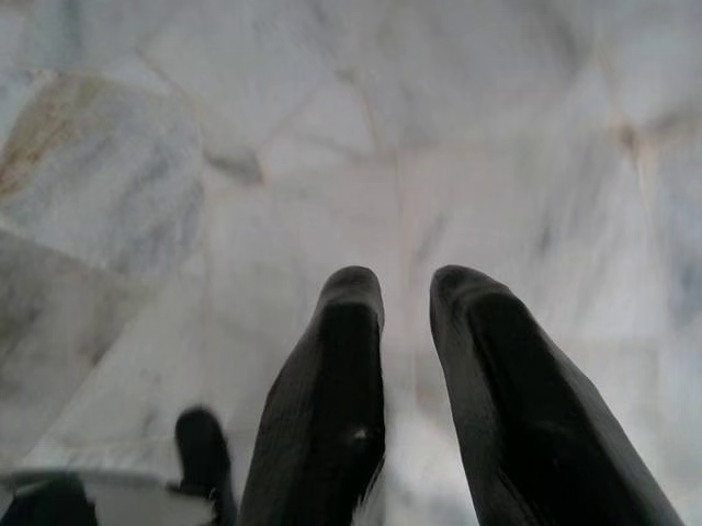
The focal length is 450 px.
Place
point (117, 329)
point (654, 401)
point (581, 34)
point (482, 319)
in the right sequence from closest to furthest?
point (482, 319) < point (654, 401) < point (117, 329) < point (581, 34)

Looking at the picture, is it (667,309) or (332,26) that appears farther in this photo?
(332,26)

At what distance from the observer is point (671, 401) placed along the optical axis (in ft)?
2.103

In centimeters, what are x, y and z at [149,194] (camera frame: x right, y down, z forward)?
(-35.4, -11.4, 77.2)

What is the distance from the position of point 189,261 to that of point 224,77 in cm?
35.7

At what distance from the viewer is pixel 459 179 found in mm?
726

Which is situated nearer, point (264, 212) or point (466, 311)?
point (466, 311)

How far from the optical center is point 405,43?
0.818 metres

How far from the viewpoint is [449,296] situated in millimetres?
83

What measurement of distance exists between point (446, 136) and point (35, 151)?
758 mm

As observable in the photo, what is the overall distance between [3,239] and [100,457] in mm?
426

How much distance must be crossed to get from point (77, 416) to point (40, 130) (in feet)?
1.761

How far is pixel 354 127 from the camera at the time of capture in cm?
76.4

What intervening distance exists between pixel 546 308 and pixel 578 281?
66 millimetres

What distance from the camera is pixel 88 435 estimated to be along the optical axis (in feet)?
2.291

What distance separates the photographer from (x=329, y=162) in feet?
2.462

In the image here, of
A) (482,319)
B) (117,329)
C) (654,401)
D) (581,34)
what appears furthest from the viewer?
(581,34)

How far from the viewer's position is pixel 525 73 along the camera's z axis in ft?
2.607

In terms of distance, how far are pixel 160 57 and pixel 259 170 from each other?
33.1 centimetres

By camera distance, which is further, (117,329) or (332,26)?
(332,26)

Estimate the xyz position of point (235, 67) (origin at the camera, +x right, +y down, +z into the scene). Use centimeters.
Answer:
(-22.0, -36.2, 83.0)

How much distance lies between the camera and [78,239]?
76.8 cm

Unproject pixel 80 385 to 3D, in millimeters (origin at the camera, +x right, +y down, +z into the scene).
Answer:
(-441, 203, 716)
